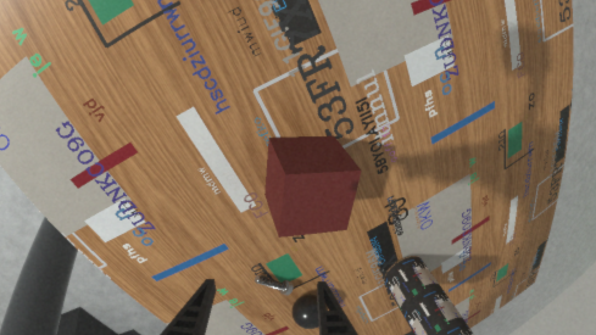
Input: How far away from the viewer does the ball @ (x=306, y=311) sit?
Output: Approx. 338 mm
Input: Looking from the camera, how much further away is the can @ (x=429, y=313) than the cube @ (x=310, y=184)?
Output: Approx. 92 mm
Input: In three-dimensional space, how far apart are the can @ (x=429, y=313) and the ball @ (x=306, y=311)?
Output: Approx. 128 mm
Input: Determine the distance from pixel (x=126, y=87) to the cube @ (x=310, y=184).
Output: Approx. 139 mm
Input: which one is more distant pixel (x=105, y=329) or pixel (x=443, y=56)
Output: Pixel (x=105, y=329)
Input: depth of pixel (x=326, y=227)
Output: Approx. 246 mm
